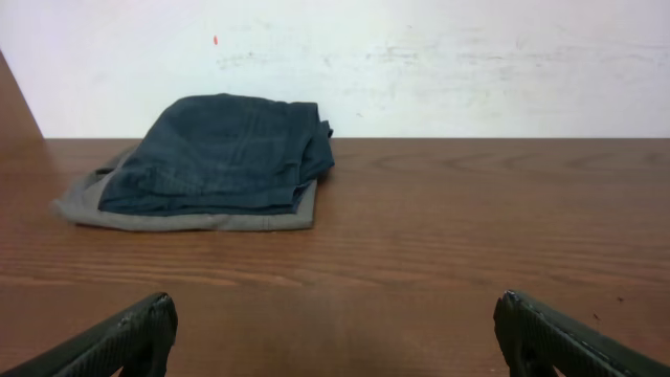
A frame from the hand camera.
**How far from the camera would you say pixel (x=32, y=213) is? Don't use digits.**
Forty-two centimetres.

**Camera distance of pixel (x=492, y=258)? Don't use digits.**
Thirty-five centimetres.

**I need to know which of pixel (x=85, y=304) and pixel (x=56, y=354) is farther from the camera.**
Pixel (x=85, y=304).

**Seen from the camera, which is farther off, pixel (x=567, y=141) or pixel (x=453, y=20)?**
Pixel (x=567, y=141).

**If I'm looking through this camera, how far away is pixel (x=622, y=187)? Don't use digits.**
Forty-seven centimetres.

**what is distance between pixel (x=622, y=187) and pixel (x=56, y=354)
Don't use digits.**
Sixty centimetres.

